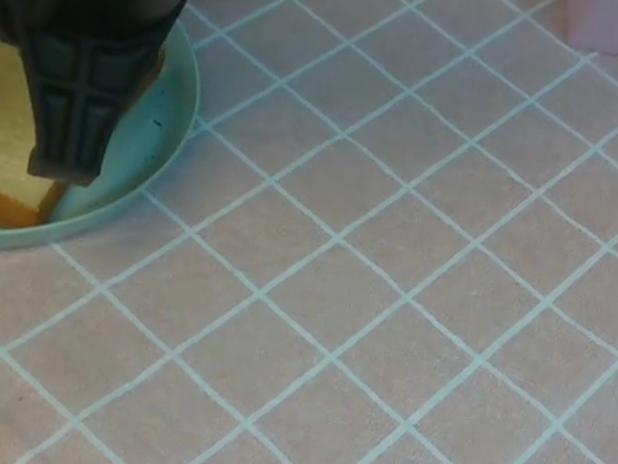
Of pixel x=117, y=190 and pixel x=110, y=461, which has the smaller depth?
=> pixel x=110, y=461
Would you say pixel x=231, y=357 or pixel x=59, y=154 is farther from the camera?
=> pixel x=231, y=357
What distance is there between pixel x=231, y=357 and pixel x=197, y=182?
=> 10.1 cm
